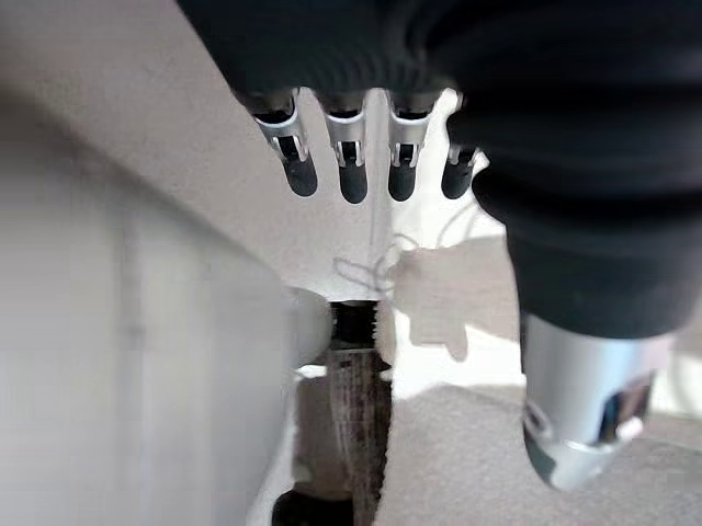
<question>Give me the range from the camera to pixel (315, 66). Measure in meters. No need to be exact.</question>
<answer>0.08</answer>
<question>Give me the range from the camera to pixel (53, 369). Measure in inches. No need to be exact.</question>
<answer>3</answer>
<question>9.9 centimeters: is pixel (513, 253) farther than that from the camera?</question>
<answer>no</answer>
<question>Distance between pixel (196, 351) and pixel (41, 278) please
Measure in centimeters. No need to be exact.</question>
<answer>5</answer>
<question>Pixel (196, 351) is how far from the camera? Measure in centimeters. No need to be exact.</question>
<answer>13</answer>
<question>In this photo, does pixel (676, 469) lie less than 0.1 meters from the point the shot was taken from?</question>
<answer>no</answer>
